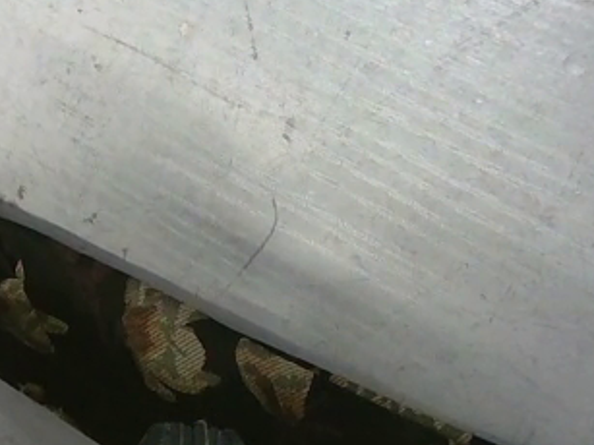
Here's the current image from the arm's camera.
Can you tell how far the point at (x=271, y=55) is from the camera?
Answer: ~0.158 m
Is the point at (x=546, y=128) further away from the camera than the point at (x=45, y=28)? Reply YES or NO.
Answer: NO
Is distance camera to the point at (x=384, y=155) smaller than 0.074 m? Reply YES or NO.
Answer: NO
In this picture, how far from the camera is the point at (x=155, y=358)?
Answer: ~0.176 m
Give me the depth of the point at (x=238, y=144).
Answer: ~0.165 m
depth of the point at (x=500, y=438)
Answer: ~0.155 m
